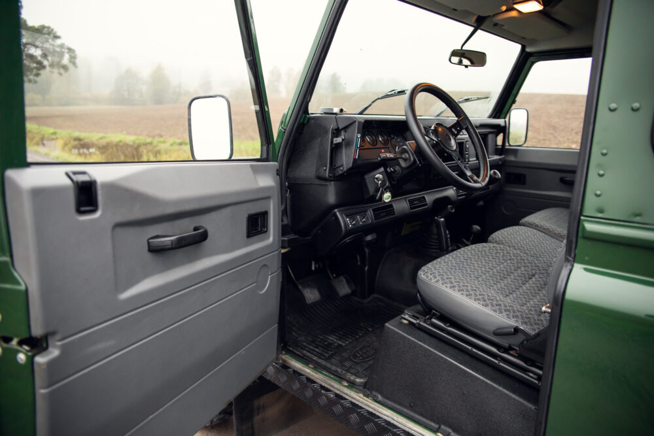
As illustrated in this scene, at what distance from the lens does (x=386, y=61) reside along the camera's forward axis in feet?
10.1

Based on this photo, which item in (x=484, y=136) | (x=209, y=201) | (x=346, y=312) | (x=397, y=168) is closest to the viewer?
(x=209, y=201)

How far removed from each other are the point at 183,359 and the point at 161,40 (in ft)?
3.60

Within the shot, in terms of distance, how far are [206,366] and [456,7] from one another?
2467 mm

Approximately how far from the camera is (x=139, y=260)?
116cm

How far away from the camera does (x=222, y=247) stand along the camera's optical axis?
4.84ft

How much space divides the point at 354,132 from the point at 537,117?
248 cm

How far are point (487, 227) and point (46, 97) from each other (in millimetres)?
3526

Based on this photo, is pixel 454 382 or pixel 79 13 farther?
pixel 454 382

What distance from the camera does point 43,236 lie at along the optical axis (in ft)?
2.97

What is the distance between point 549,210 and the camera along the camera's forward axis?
3123 millimetres

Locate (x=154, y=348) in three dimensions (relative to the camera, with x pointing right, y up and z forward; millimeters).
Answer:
(-502, -379, 1226)

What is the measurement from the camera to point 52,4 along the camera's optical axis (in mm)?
1039

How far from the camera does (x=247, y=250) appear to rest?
1609 mm

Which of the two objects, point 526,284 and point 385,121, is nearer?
point 526,284

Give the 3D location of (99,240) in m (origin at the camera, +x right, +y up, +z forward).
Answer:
(-0.56, -0.05, 1.03)

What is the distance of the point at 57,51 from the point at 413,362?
1.62m

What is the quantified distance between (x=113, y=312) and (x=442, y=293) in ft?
4.08

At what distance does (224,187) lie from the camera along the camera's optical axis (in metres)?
1.45

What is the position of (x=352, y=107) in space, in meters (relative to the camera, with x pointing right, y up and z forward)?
(0.15, 0.67, 2.57)

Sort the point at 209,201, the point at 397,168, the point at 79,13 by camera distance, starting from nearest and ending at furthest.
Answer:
the point at 79,13
the point at 209,201
the point at 397,168

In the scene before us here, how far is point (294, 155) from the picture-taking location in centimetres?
227

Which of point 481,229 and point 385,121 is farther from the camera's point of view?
point 481,229
